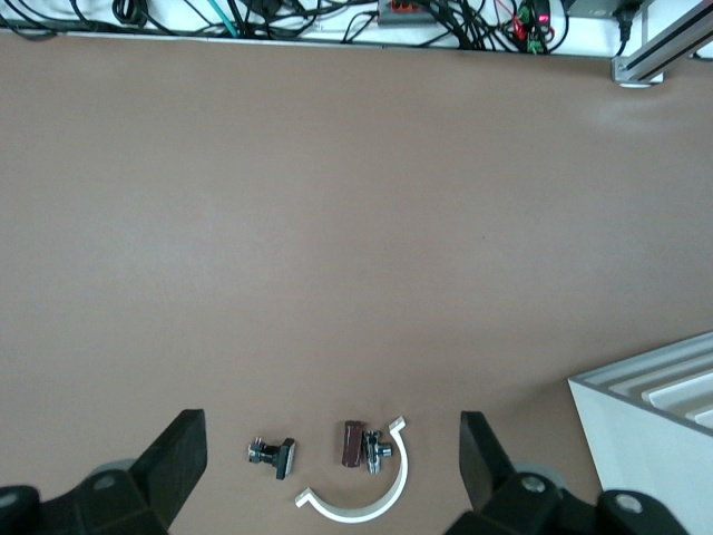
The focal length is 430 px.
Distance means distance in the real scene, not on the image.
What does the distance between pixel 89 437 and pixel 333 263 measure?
440 millimetres

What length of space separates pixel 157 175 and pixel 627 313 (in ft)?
2.506

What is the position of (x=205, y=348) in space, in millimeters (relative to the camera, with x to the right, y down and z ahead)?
(-231, 113, 644)

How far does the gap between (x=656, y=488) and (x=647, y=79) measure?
1.979 feet

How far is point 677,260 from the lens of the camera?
0.693m

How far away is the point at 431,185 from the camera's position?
2.206ft

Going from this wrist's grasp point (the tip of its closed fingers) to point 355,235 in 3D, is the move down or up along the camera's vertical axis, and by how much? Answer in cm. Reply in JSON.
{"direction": "up", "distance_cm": 11.8}

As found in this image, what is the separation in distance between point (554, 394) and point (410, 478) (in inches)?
10.23

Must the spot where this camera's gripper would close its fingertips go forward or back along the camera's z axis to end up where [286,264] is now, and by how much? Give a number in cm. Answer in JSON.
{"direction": "forward", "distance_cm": 49.0}

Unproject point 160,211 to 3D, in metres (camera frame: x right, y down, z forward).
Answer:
(-0.299, -0.092, 0.645)

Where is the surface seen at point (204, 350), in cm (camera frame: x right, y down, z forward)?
(-23.2, 11.7, 64.3)

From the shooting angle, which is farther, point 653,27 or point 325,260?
point 653,27

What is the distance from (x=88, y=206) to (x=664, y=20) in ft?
3.155

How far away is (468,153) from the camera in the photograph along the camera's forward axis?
678 mm

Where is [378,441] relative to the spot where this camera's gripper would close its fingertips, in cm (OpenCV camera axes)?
(3.8, 19.3, 48.5)

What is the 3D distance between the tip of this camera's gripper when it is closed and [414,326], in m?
0.509

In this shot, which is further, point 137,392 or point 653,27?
point 653,27

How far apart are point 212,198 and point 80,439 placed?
40.3 cm

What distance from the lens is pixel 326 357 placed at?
65.4 centimetres

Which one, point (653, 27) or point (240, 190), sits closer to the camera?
point (240, 190)

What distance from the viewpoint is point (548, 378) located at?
67.4 centimetres

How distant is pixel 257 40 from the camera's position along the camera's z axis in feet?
2.177

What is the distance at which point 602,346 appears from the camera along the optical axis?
0.681 meters

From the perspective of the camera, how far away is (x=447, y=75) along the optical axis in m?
0.680

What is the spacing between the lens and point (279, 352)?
650 mm
